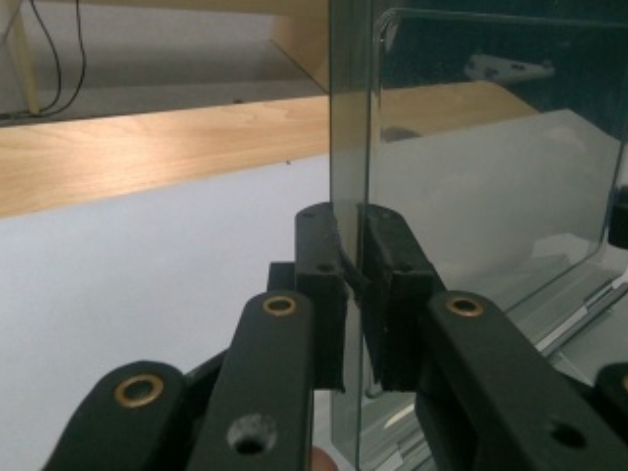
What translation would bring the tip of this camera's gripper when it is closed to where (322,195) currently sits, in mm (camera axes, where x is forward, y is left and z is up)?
(156, 1, 27)

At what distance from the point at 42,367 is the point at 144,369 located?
4.75 inches

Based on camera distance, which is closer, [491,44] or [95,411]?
[95,411]

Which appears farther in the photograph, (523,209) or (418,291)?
(523,209)

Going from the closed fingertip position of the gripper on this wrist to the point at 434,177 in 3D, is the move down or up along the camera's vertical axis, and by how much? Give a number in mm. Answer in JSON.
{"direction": "up", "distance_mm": 24}

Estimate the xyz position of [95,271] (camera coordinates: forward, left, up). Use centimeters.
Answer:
(18.5, 9.7, -1.6)

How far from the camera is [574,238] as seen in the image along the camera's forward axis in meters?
0.219

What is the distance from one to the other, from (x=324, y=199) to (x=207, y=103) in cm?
146.7

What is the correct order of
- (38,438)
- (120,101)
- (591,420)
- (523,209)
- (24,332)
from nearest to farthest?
(591,420) < (38,438) < (24,332) < (523,209) < (120,101)

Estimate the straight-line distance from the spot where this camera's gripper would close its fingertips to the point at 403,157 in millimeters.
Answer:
54

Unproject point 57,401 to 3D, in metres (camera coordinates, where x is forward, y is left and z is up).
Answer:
(0.146, 0.090, -0.058)

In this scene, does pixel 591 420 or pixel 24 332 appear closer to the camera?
pixel 591 420

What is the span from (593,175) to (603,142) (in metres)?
0.017

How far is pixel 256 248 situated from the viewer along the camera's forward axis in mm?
221

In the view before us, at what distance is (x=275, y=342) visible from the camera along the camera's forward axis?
0.064m

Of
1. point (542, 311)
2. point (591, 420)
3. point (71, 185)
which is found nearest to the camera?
point (591, 420)

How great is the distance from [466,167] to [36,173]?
0.765ft

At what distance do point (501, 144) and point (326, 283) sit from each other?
133mm

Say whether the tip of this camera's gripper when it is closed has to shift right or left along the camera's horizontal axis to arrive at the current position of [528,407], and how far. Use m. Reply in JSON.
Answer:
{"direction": "right", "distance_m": 0.020}

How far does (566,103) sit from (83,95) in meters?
1.574

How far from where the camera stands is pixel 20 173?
239 mm

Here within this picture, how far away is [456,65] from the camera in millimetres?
153

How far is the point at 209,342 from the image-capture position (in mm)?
177

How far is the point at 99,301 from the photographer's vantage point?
0.176m

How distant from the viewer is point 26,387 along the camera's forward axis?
0.146 meters

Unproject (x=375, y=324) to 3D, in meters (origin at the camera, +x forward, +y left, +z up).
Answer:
(0.086, -0.012, -0.018)

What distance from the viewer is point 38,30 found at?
1.321 meters
